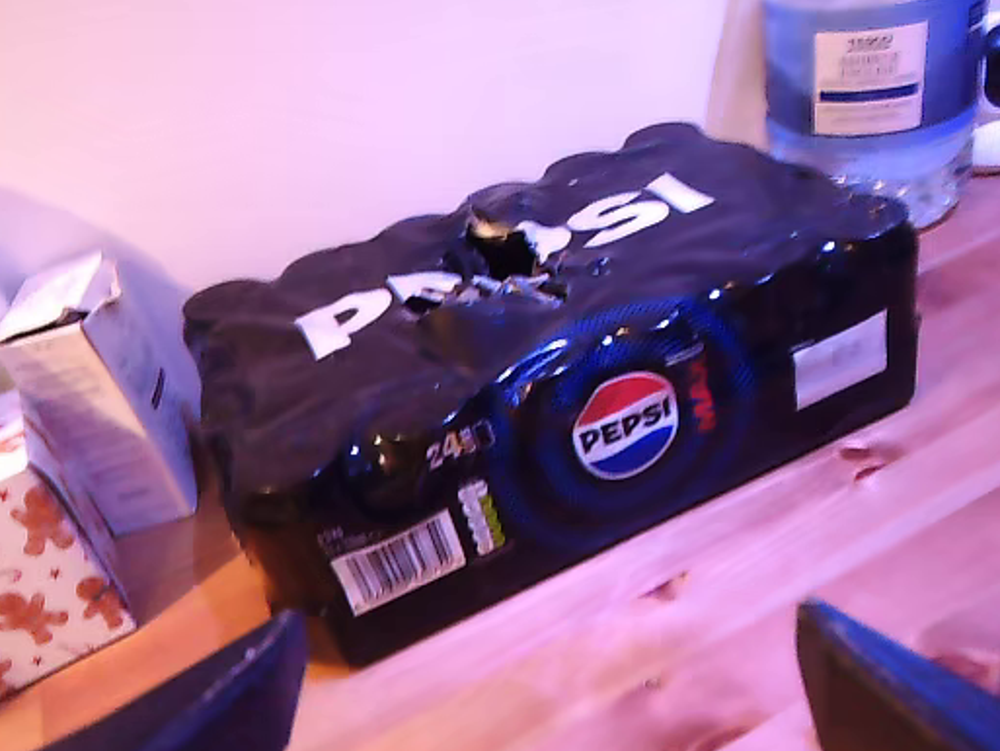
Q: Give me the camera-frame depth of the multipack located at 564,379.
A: ~424mm
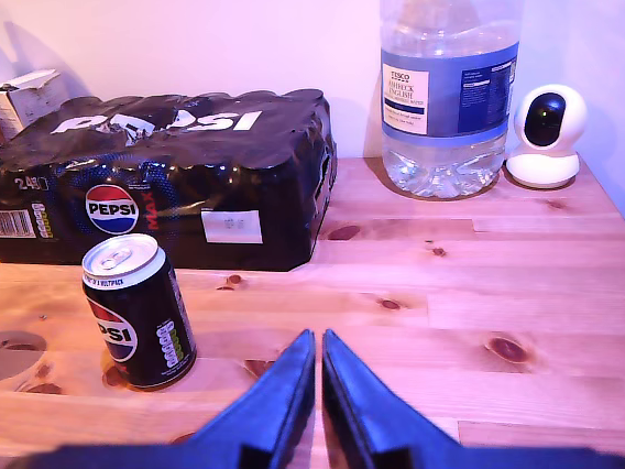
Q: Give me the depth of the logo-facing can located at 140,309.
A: ~360mm
